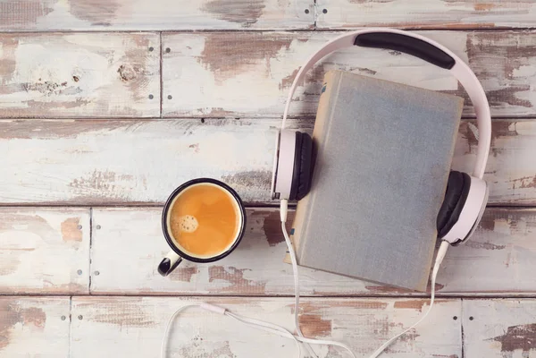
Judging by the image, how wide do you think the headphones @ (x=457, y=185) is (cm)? 19.9
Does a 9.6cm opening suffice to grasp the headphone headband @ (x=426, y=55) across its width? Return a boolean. False
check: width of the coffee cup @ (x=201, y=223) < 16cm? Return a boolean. True
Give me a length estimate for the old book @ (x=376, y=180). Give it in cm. 19.8
